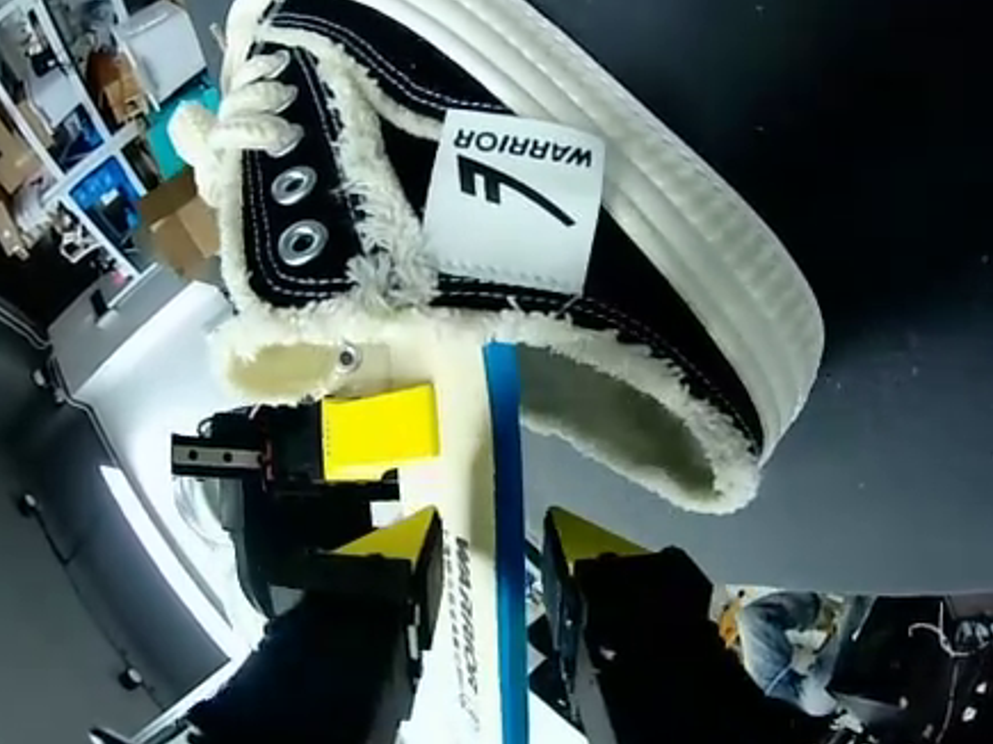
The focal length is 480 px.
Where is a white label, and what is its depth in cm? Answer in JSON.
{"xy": [514, 190], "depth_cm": 9.4}
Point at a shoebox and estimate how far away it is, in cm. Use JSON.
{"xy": [181, 222], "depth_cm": 162.9}
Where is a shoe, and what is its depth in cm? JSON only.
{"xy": [409, 142], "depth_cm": 10.3}
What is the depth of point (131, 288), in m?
2.872
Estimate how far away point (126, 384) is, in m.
2.845
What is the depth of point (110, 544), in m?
2.165
